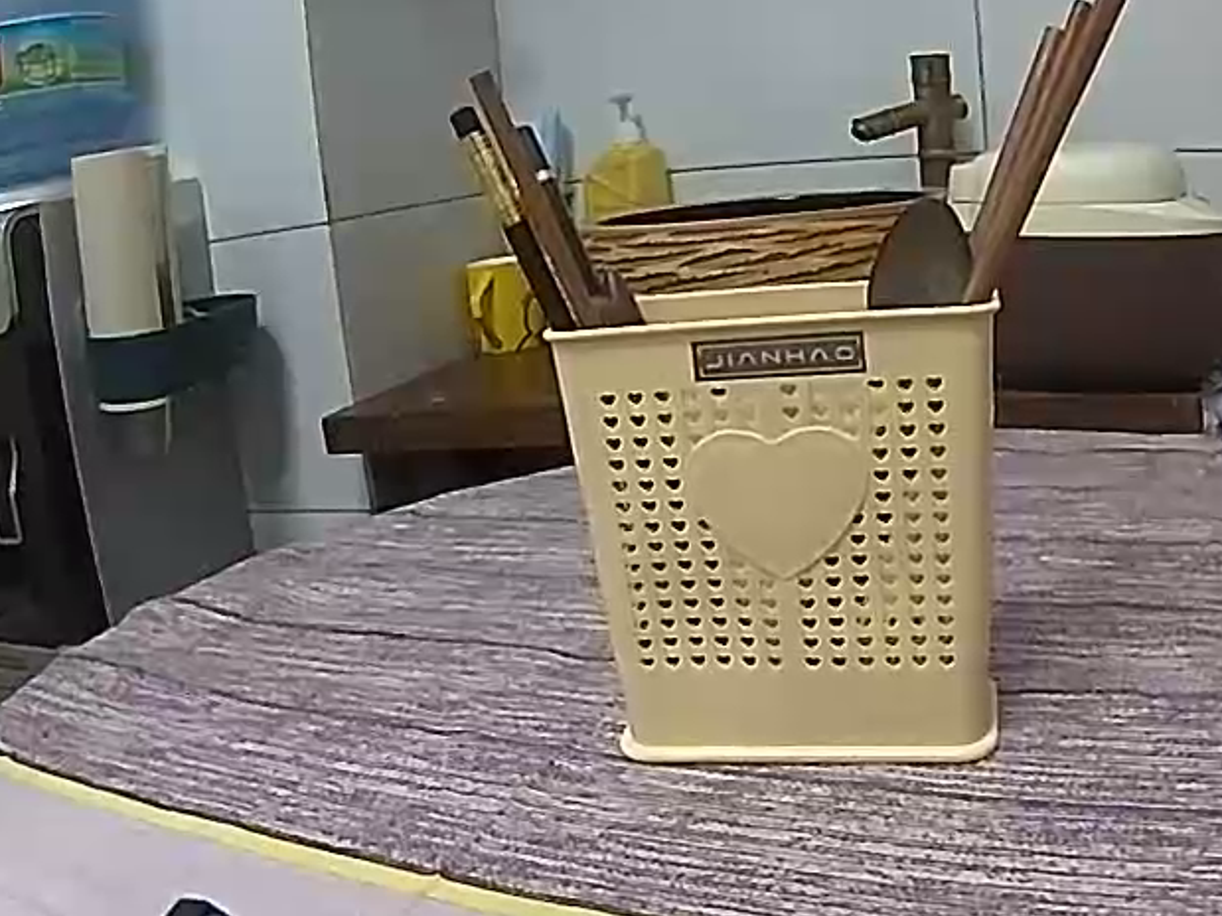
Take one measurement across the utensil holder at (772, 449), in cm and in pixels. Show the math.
Physical size ~ 13.0 cm
Edges: (587, 522), (990, 522)
Size in pixels = 990 - 587 = 403 px
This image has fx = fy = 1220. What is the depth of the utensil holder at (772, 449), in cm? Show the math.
Depth = focal length * physical size / size in pixels = 1220 * 13.0 / 403 = 39.4 cm
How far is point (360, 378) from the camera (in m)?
1.177
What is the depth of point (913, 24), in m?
1.271
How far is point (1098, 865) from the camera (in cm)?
33.6
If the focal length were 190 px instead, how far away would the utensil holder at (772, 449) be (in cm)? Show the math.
Depth = focal length * physical size / size in pixels = 190 * 13.0 / 403 = 6.1 cm
